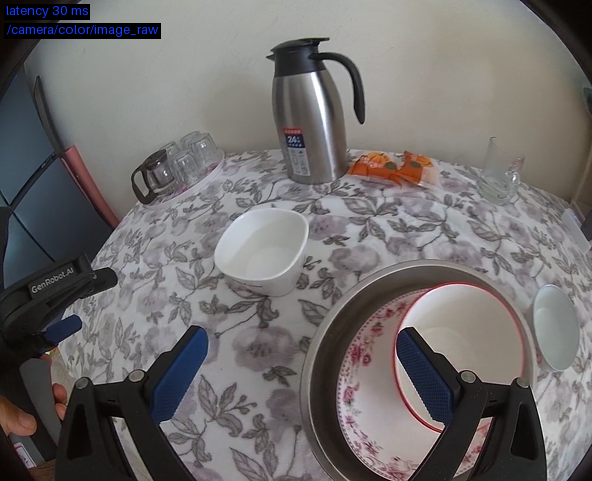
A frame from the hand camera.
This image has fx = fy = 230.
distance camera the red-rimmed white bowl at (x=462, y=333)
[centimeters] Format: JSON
{"answer_cm": 17.7}
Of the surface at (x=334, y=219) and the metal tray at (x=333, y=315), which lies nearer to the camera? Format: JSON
{"answer": "metal tray at (x=333, y=315)"}
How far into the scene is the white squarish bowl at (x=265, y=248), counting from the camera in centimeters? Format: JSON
{"answer_cm": 33.6}
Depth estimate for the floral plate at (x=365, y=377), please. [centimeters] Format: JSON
{"answer_cm": 17.6}
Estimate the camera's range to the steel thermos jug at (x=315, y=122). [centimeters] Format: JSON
{"answer_cm": 32.6}
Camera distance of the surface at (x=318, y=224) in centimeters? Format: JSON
{"answer_cm": 33.9}
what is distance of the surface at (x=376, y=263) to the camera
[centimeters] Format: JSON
{"answer_cm": 28.8}
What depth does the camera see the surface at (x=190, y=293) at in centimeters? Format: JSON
{"answer_cm": 31.2}
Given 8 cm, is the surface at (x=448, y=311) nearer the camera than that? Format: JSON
{"answer": false}
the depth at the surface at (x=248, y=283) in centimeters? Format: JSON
{"answer_cm": 24.3}
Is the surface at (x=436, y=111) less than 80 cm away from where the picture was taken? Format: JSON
{"answer": true}
